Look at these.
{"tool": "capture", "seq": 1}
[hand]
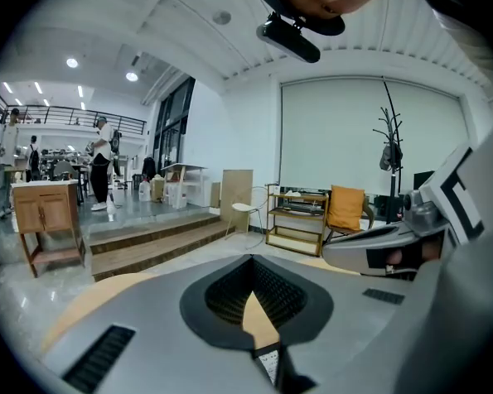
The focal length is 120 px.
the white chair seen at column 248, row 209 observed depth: 159 centimeters.
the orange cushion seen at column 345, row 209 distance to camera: 114 centimeters.
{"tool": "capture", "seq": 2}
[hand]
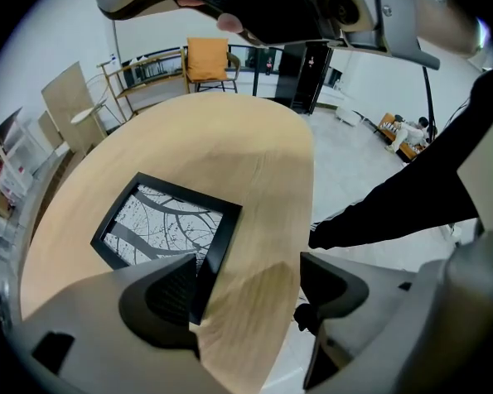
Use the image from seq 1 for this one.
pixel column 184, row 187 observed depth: 219 centimeters.
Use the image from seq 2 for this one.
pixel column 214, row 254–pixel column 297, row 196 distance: 12 centimeters.
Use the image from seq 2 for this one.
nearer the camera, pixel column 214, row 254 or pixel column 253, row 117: Pixel column 214, row 254.
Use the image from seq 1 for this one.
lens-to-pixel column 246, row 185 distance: 201 centimeters.
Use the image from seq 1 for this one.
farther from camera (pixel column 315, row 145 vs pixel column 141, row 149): Pixel column 141, row 149.
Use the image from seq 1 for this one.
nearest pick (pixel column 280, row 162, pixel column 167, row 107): Pixel column 280, row 162.
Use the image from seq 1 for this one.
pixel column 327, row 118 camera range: 145 centimeters.
